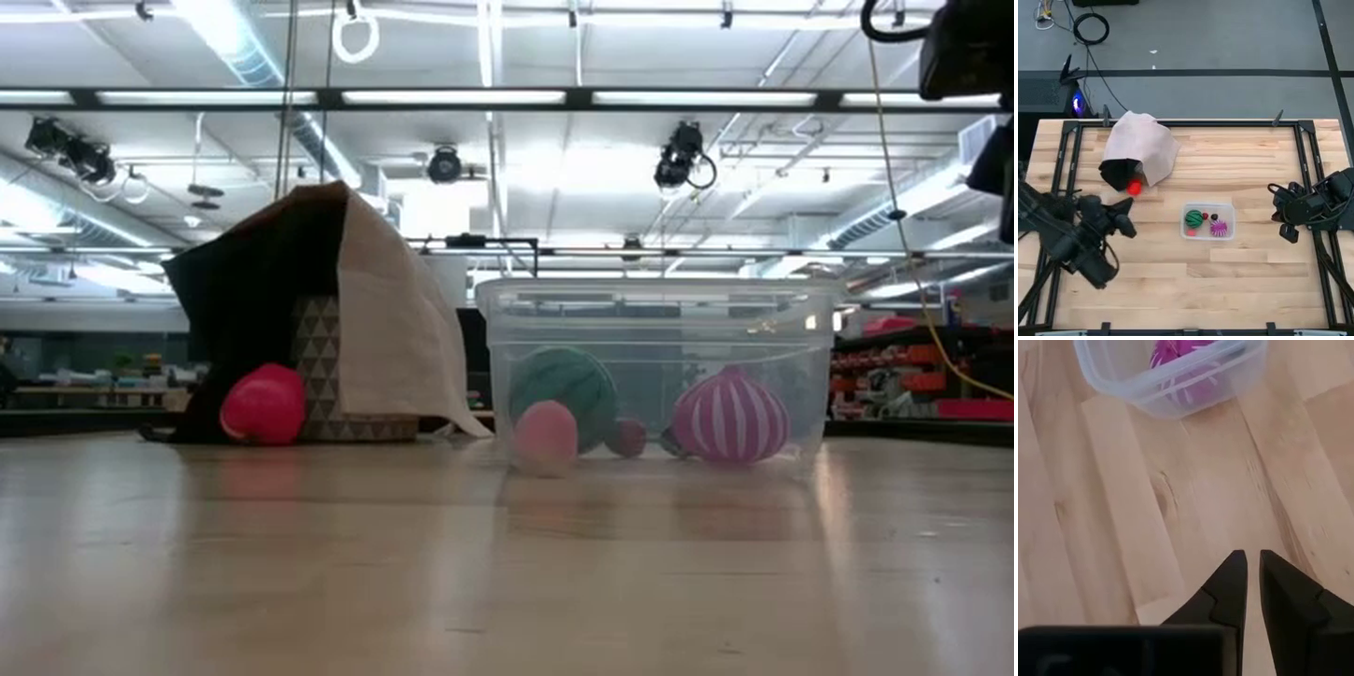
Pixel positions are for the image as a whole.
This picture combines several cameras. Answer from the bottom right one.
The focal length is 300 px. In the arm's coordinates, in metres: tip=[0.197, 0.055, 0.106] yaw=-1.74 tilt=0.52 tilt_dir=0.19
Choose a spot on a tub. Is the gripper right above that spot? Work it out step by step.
Tub: pixel (1168, 373)
Where the gripper would land: (1275, 555)
Gap right in the picture ≈ -0.055 m
Gap up in the picture ≈ 0.103 m
Picture right, in the arm's axes = (cos(yaw), sin(yaw)) = (cos(-1.74), sin(-1.74)) = (-0.168, -0.986)
Picture up, in the arm's axes = (-sin(yaw), cos(yaw)) = (0.986, -0.168)
Move = gap right * picture right + gap up * picture up = -0.055 * (-0.168, -0.986) + 0.103 * (0.986, -0.168) = (0.111, 0.037) m
New position = tip + move = (0.197, 0.055) + (0.111, 0.037) = (0.308, 0.092) m
Length of the move = sqrt(0.111^2 + 0.037^2) = 0.117 m
Lined up (within 0.02 m)? 0.117 >= 0.02, so no
